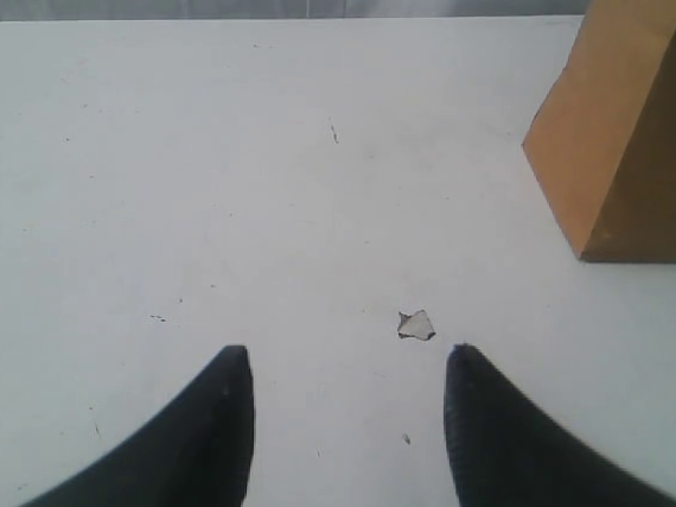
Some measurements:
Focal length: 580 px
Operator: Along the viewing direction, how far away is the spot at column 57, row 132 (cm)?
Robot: 49.1 cm
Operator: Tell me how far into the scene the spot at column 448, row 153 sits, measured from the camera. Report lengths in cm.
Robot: 48.9 cm
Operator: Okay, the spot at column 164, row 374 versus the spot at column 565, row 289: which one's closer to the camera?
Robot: The spot at column 164, row 374
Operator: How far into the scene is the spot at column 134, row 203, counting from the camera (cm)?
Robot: 42.4 cm
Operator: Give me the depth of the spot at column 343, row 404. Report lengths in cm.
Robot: 29.9 cm
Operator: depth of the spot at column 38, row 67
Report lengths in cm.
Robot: 57.7 cm
